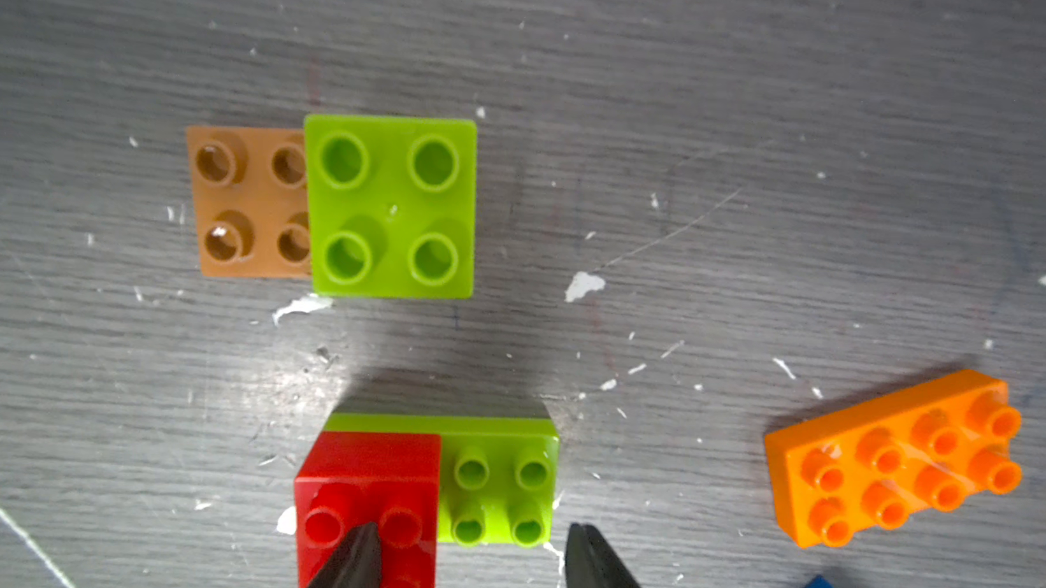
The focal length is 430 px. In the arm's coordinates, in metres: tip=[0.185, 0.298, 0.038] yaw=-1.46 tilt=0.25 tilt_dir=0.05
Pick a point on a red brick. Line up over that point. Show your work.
Red brick: pixel (367, 497)
Going straight down, the gripper lands at: (488, 497)
Offset right in the picture ≈ -0.027 m
Offset up in the picture ≈ 0.010 m
Picture right, in the arm's axes = (cos(yaw), sin(yaw)) = (cos(-1.46), sin(-1.46)) = (0.111, -0.994)
Picture up, in the arm's axes = (-sin(yaw), cos(yaw)) = (0.994, 0.111)
Move = offset right × picture right + offset up × picture up = -0.027 × (0.111, -0.994) + 0.010 × (0.994, 0.111) = (0.007, 0.028) m
Goal = tip + move = (0.185, 0.298) + (0.007, 0.028) = (0.192, 0.326) m
Length of the move = √(0.007² + 0.028²) = 0.029 m
Already lined up (within 0.02 m)? 0.029 ≥ 0.02, so no
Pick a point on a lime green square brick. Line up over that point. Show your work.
Lime green square brick: pixel (390, 207)
Going straight down, the gripper lands at: (488, 497)
Offset right in the picture ≈ -0.020 m
Offset up in the picture ≈ 0.068 m
Picture right, in the arm's axes = (cos(yaw), sin(yaw)) = (cos(-1.46), sin(-1.46)) = (0.111, -0.994)
Picture up, in the arm's axes = (-sin(yaw), cos(yaw)) = (0.994, 0.111)
Move = offset right × picture right + offset up × picture up = -0.020 × (0.111, -0.994) + 0.068 × (0.994, 0.111) = (0.065, 0.027) m
Goal = tip + move = (0.185, 0.298) + (0.065, 0.027) = (0.250, 0.325) m
Length of the move = √(0.065² + 0.027²) = 0.070 m
Already lined up (within 0.02 m)? 0.070 ≥ 0.02, so no
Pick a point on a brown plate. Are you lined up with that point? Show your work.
Brown plate: pixel (245, 202)
Going straight down, the gripper lands at: (488, 497)
Offset right in the picture ≈ -0.055 m
Offset up in the picture ≈ 0.068 m
Picture right, in the arm's axes = (cos(yaw), sin(yaw)) = (cos(-1.46), sin(-1.46)) = (0.111, -0.994)
Picture up, in the arm's axes = (-sin(yaw), cos(yaw)) = (0.994, 0.111)
Move = offset right × picture right + offset up × picture up = -0.055 × (0.111, -0.994) + 0.068 × (0.994, 0.111) = (0.061, 0.062) m
Goal = tip + move = (0.185, 0.298) + (0.061, 0.062) = (0.246, 0.360) m
Length of the move = √(0.061² + 0.062²) = 0.087 m
Lined up (within 0.02 m)? 0.087 ≥ 0.02, so no
